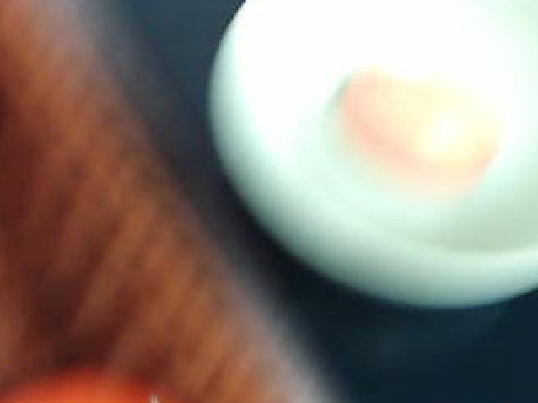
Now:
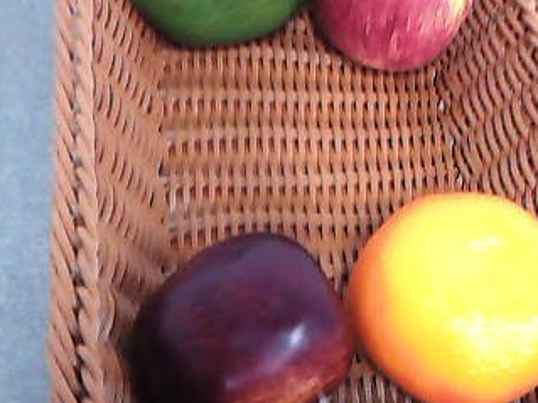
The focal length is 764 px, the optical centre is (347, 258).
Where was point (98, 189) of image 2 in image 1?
out of view
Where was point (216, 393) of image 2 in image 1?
out of view
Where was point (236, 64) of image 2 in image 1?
out of view
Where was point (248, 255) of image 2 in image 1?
out of view
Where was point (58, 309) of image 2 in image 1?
out of view
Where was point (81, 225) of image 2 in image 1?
out of view
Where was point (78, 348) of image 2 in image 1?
out of view
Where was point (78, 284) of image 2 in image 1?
out of view
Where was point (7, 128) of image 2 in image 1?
out of view
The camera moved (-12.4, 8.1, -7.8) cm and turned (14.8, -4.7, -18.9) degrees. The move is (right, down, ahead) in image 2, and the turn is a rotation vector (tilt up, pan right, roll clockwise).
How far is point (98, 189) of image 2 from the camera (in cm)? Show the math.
Match in image 1: out of view, so can't triangulate
Depth ≈ 24.3 cm
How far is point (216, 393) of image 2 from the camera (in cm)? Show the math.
Match in image 1: out of view, so can't triangulate
Depth ≈ 22.0 cm
